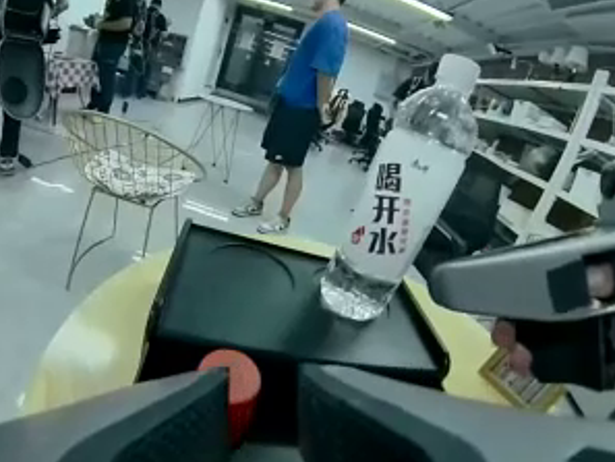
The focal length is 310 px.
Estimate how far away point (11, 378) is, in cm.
76.0
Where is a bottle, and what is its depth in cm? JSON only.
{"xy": [415, 170], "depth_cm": 19.9}
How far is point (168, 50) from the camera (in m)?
4.558
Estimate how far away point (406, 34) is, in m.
4.375
